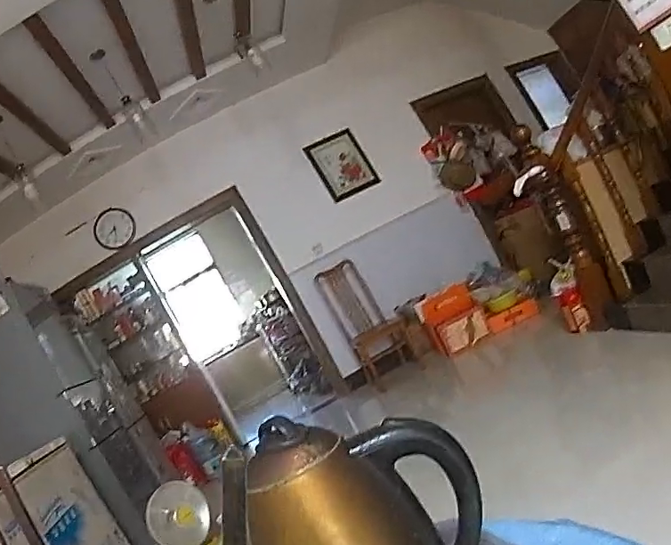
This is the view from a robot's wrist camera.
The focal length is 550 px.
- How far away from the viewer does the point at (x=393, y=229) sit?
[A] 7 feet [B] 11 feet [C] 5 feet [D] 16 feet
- D
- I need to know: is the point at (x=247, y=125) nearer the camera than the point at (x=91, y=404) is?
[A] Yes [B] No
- B
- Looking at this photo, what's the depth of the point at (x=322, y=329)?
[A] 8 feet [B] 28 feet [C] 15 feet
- C
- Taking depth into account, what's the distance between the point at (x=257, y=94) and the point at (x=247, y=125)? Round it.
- 1 foot.
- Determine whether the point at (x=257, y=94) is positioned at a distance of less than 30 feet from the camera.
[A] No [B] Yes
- B
